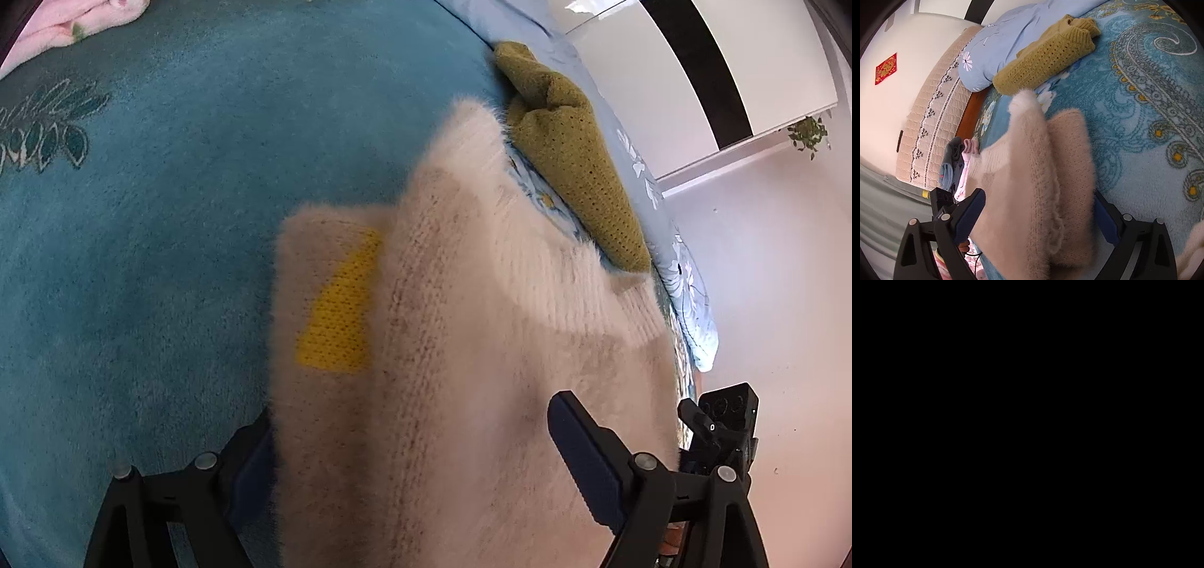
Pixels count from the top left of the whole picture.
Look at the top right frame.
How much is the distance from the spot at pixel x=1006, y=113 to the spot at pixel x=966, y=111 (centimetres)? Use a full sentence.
The 3D distance between the spot at pixel x=1006, y=113 and the spot at pixel x=966, y=111 comes to 70.3 centimetres.
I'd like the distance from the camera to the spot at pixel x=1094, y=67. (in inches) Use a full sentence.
The spot at pixel x=1094, y=67 lies at roughly 5.7 inches from the camera.
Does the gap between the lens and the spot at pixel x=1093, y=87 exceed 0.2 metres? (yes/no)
no
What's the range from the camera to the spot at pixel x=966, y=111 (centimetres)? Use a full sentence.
Relative to the camera, the spot at pixel x=966, y=111 sits at a depth of 91.6 centimetres.
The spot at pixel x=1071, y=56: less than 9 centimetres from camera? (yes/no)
no
